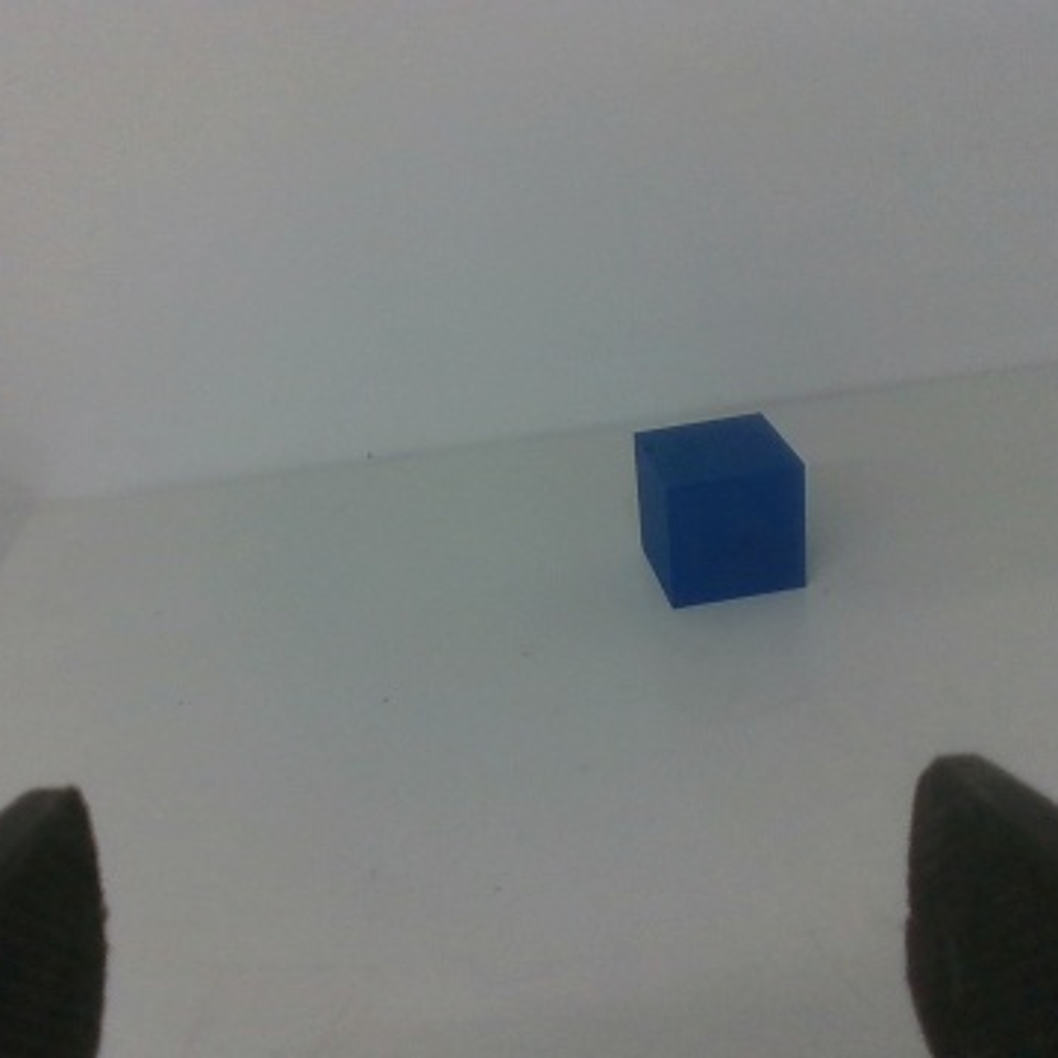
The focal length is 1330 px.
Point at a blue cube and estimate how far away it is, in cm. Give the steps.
Position in the image: (718, 468)
Edge pixels: (709, 421), (737, 595)
Apparent span = sqrt((737 - 709)**2 + (595 - 421)**2) = 176 px
Physical span ~ 6.7 cm
Distance = focal length * physical span / apparent span = 1330 * 6.7 / 176 = 50.6 cm
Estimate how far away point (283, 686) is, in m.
0.488
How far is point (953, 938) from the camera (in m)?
0.109
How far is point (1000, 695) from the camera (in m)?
0.422
